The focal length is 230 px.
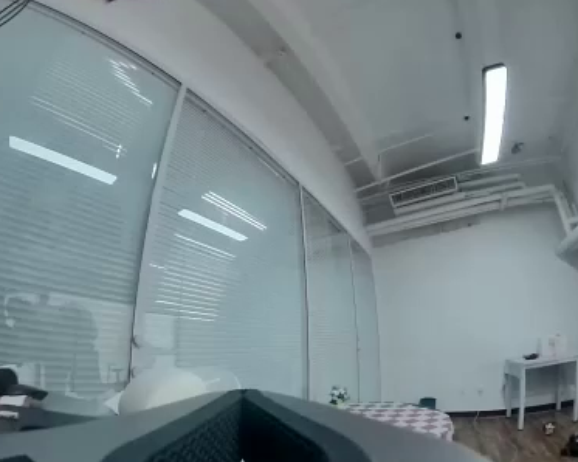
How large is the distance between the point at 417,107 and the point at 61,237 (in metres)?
3.20

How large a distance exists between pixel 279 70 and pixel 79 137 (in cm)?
227.8

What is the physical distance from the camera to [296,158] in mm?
2034

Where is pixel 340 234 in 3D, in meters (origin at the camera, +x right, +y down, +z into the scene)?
(0.471, 0.030, 2.183)

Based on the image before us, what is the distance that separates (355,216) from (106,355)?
9.338 feet

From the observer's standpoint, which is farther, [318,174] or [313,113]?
[313,113]

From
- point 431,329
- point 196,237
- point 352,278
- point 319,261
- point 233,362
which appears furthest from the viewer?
point 431,329

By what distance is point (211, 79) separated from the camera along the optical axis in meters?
1.50

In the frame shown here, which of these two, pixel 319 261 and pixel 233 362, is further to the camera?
pixel 319 261

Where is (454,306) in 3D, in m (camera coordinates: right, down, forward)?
(2.269, 0.903, 2.788)

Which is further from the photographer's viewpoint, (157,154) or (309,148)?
(309,148)

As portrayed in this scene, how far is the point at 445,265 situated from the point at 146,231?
3570 mm

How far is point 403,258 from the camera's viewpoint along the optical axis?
3.40 m

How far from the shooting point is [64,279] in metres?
0.44

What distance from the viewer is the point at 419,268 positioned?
126.74 inches

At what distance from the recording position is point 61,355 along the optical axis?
0.35 metres

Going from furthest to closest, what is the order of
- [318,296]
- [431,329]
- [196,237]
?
[431,329] > [318,296] > [196,237]

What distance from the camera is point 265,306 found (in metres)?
0.97

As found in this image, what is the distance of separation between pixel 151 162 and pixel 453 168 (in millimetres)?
3551

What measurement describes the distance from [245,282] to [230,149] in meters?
0.83

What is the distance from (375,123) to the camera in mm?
2656

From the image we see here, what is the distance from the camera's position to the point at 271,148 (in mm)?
1762

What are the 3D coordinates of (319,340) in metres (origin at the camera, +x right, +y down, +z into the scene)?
(0.185, 0.592, 1.200)
